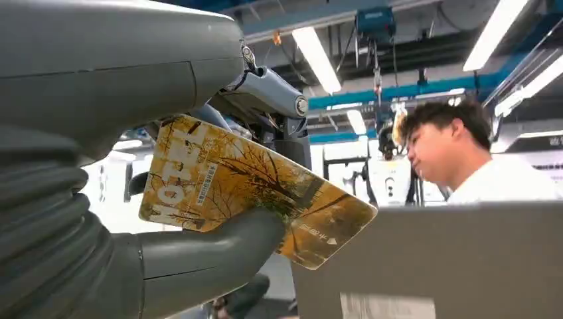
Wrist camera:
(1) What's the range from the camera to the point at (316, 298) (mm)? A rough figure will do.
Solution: 243mm
